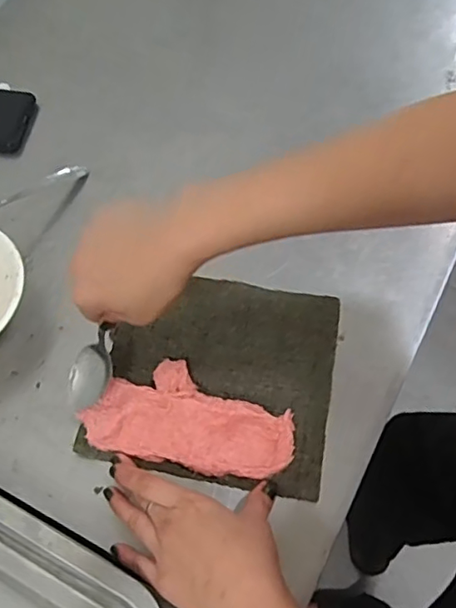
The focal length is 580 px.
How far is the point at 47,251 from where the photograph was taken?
0.559m

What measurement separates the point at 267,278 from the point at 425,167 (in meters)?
0.236

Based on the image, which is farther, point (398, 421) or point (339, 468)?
point (398, 421)

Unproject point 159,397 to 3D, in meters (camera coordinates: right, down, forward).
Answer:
(-0.055, 0.076, 0.457)

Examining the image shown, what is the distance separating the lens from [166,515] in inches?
15.15

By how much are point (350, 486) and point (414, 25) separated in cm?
53.5

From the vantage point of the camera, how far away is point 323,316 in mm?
512

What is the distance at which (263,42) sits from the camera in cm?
66.3

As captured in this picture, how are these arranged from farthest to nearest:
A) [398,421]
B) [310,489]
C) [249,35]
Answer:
1. [398,421]
2. [249,35]
3. [310,489]

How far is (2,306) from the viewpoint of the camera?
505 millimetres

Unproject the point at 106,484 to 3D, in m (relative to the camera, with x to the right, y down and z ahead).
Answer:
(-0.095, 0.142, 0.440)

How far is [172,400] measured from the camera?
454 mm

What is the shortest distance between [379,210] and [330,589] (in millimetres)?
992

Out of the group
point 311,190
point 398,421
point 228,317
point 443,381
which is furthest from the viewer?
point 443,381

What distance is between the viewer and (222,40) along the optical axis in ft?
2.182

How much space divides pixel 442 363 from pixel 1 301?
1124 millimetres

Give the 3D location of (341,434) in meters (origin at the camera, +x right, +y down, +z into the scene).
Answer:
(0.091, 0.105, 0.464)

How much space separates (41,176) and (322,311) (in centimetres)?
32.7

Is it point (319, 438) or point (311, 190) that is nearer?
point (311, 190)

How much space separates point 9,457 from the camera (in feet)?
1.487

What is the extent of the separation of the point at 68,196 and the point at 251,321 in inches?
9.12

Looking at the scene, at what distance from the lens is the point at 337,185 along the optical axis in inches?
12.82

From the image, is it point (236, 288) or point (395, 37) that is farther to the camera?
point (395, 37)
